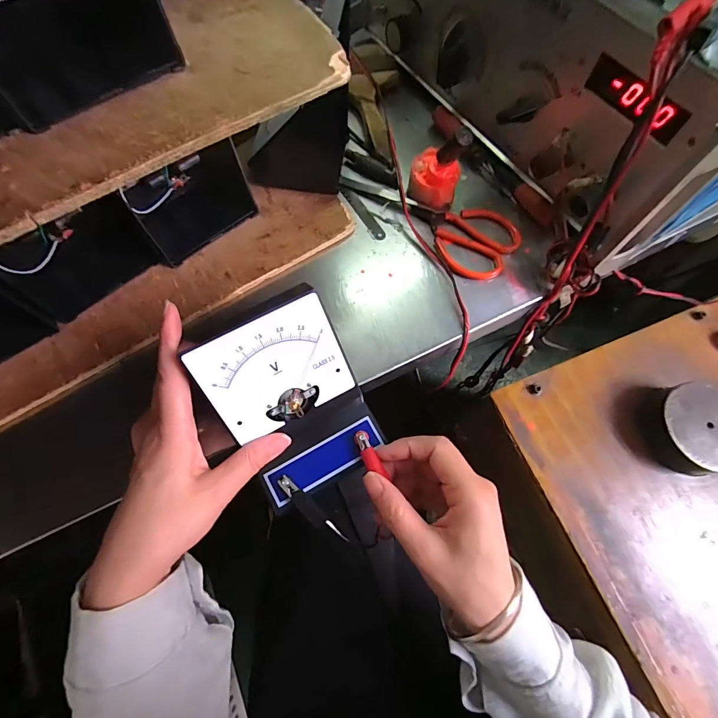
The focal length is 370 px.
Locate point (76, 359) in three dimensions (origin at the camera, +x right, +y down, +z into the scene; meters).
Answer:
(-0.237, 0.001, 0.315)

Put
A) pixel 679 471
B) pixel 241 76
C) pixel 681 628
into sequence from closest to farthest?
pixel 241 76 < pixel 681 628 < pixel 679 471

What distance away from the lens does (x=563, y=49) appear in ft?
0.964

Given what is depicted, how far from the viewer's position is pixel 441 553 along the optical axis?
23.3 cm

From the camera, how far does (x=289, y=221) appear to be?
1.203ft

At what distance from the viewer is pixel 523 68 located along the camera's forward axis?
1.075 ft

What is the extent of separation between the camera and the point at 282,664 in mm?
382

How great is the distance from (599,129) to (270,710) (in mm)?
600

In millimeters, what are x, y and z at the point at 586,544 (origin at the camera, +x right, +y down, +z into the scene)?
(230, 187, 378)

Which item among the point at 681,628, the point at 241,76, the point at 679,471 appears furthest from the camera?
the point at 679,471

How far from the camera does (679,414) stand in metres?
0.390

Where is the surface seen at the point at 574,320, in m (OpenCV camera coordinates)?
(0.638, -0.113, 1.110)

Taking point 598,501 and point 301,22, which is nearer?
point 301,22

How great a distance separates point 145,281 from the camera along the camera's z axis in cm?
34.4

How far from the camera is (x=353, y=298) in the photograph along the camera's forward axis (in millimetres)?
344

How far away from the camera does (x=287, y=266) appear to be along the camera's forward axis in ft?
1.151

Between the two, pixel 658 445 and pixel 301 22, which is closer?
pixel 301 22

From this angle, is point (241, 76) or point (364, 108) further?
point (364, 108)

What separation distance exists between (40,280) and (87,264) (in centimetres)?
5.9

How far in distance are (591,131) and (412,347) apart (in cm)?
23.1

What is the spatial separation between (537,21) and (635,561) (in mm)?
498

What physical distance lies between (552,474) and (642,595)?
5.19 inches

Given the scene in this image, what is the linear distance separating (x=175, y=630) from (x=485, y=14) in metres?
0.536
